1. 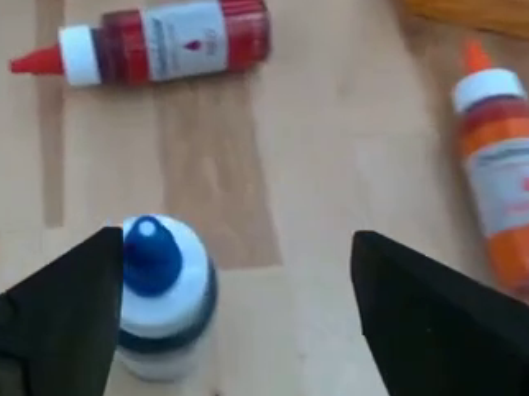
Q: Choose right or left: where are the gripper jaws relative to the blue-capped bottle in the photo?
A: right
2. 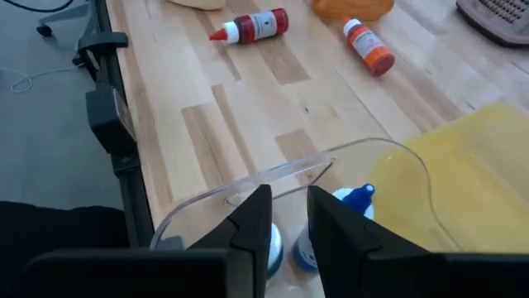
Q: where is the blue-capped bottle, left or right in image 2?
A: right
